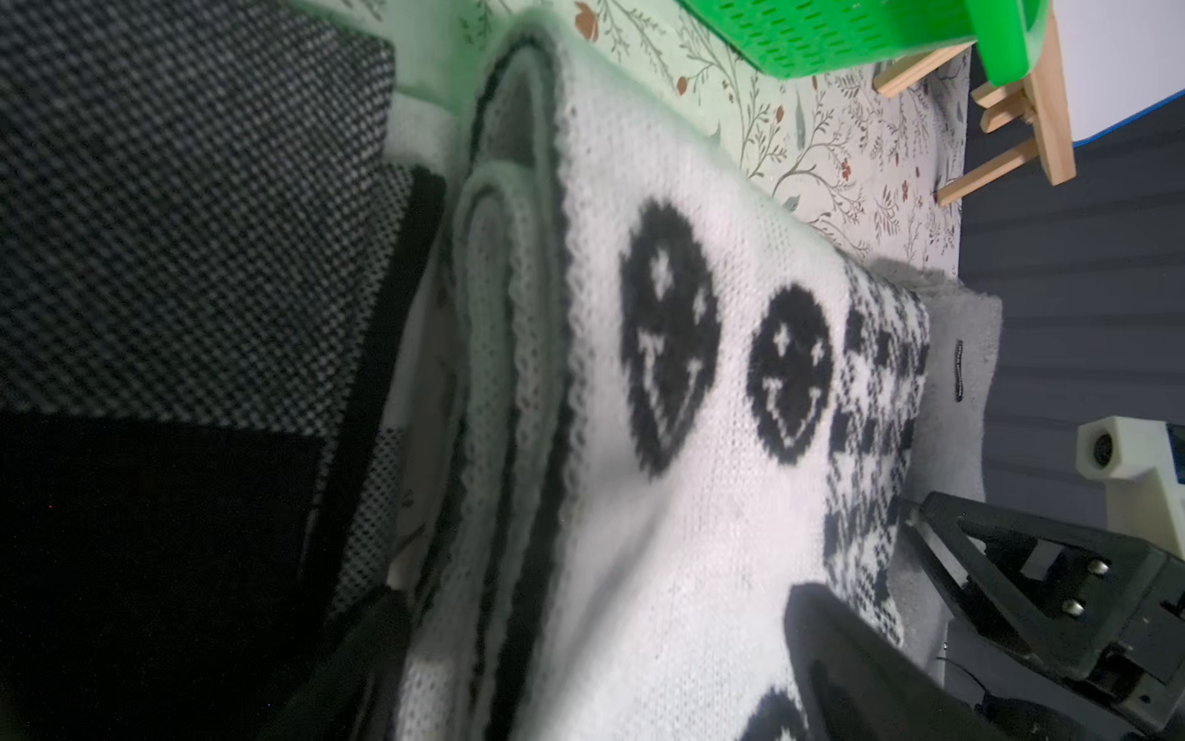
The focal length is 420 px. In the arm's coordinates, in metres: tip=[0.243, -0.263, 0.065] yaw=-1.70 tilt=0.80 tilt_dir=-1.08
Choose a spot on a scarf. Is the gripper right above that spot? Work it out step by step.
Scarf: pixel (640, 513)
Where the gripper would land: (592, 603)
Offset right in the image ≈ 0.015 m
Offset up in the image ≈ 0.016 m
Image right, in the arm's axes = (cos(yaw), sin(yaw)) = (cos(-1.70), sin(-1.70)) = (-0.129, -0.992)
Image up, in the arm's axes = (-sin(yaw), cos(yaw)) = (0.992, -0.129)
Move = offset right * image right + offset up * image up = 0.015 * (-0.129, -0.992) + 0.016 * (0.992, -0.129) = (0.014, -0.017) m
Goal = tip + move = (0.243, -0.263) + (0.014, -0.017) = (0.257, -0.280) m
Distance to move = sqrt(0.014^2 + (-0.017)^2) = 0.022 m
Lined up (within 0.02 m)? 0.022 >= 0.02, so no
